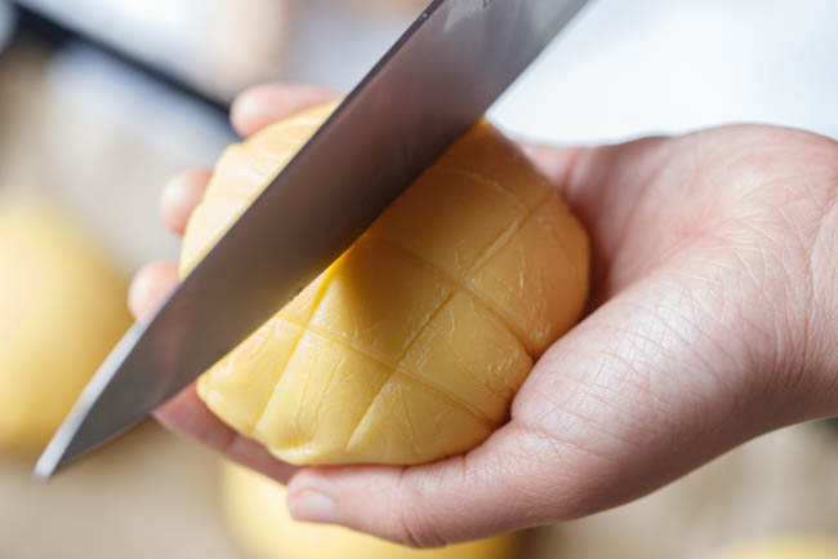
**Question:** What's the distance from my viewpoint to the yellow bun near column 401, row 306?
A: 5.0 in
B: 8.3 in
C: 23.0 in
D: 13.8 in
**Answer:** B

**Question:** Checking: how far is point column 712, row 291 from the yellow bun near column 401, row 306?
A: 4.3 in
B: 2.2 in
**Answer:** B

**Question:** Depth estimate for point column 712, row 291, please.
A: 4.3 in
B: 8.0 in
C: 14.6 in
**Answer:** B

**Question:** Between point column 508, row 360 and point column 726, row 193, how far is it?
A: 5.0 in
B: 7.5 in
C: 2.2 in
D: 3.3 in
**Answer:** C

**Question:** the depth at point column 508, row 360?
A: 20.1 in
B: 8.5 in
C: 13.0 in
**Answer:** B

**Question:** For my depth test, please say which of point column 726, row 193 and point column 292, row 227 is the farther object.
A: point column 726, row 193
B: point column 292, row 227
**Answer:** A

